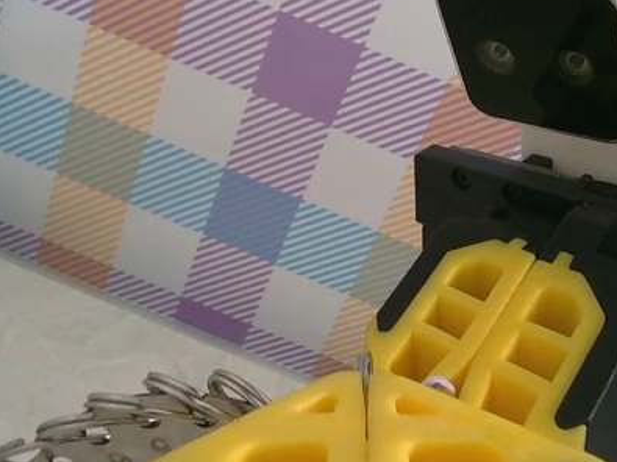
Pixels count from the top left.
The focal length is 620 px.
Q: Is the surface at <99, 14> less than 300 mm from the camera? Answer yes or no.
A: No.
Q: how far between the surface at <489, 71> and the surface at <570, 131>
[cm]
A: 2.4 cm.
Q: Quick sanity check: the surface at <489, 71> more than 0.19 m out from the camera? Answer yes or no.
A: No.
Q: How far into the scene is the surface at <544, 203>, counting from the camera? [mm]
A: 154 mm.
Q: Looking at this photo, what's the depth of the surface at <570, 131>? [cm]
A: 13.6 cm.
